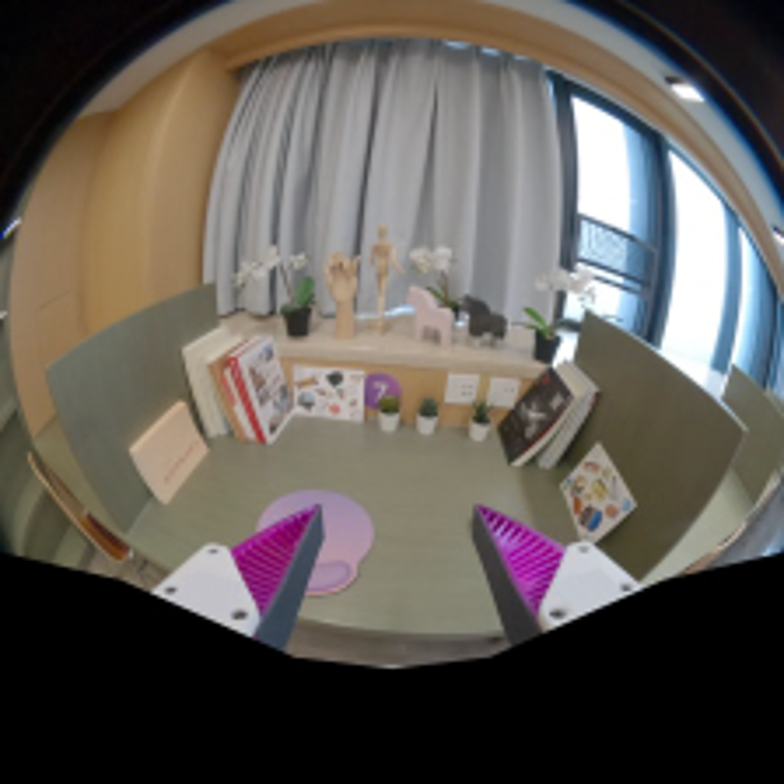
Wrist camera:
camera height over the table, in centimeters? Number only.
50.1
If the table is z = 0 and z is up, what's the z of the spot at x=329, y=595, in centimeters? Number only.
0.0
